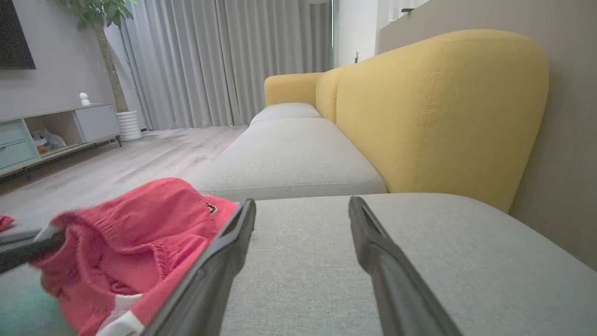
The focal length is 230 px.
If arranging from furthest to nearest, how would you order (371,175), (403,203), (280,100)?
(280,100) → (371,175) → (403,203)

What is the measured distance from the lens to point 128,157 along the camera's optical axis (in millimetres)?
2209

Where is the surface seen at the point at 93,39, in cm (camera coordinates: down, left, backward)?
(-176.9, 247.3, -263.4)

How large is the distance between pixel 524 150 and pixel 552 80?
0.161 meters

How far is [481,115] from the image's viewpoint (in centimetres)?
48.9

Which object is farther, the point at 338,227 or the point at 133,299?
the point at 338,227

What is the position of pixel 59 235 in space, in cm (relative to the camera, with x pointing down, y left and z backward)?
(5.0, 24.6, -22.7)

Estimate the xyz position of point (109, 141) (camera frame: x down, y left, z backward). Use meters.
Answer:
(-0.573, 2.379, -2.835)

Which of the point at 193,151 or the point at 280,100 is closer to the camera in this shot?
the point at 193,151

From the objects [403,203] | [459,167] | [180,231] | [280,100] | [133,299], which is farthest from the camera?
[280,100]

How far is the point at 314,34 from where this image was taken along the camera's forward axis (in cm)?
316.4

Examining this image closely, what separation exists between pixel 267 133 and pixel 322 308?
0.917 m

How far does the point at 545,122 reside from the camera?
0.513m

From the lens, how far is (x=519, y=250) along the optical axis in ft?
0.947

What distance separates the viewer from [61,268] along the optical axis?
21.3cm

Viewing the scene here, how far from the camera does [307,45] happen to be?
321.4 cm

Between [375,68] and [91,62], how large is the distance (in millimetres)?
3428

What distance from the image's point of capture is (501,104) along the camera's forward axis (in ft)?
1.576

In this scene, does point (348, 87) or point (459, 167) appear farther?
point (348, 87)

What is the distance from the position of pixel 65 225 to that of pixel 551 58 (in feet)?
3.008

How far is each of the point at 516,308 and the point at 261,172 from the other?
55.9 cm

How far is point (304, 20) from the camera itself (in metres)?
3.096

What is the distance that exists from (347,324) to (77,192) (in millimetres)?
1991
